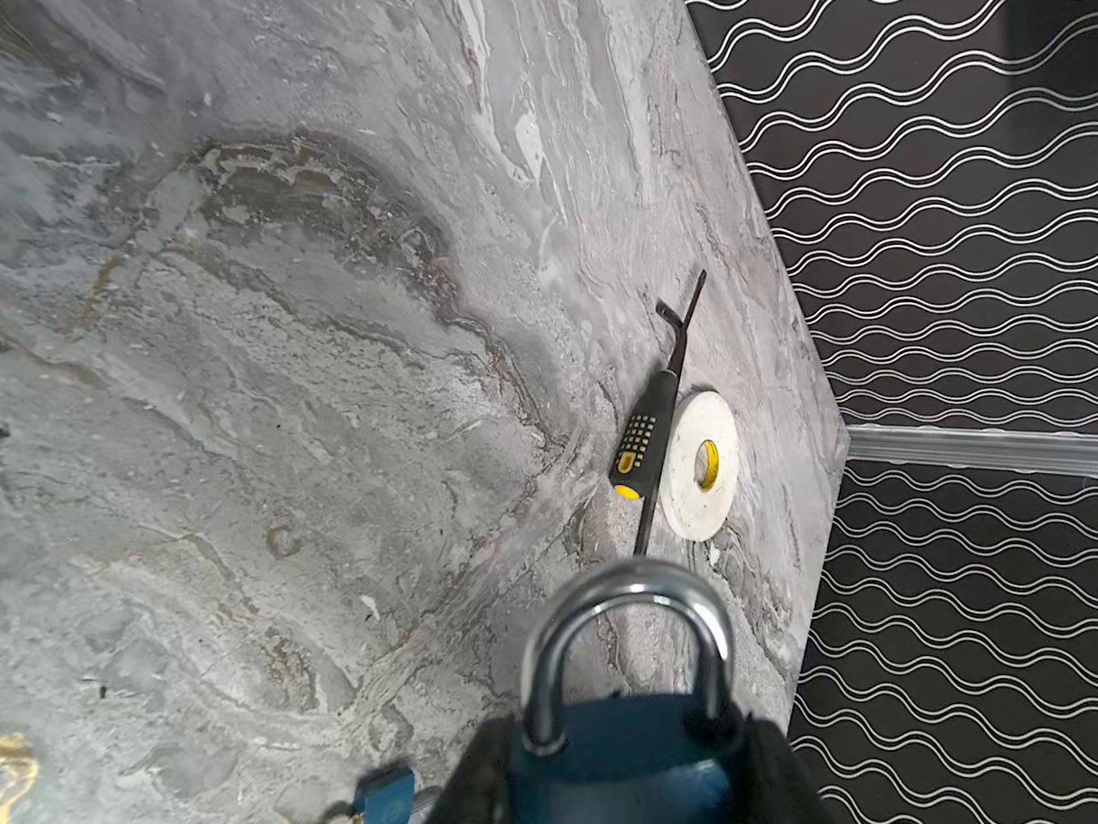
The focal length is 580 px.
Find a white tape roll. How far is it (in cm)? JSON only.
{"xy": [701, 463], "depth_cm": 50.4}
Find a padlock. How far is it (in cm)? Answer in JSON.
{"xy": [621, 766], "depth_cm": 7.8}
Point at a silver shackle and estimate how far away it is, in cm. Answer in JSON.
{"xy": [632, 581], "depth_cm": 8.4}
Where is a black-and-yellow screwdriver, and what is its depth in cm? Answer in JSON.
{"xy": [638, 459], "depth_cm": 39.3}
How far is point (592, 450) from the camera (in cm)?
38.6
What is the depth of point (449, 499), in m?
0.30
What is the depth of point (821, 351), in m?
0.79
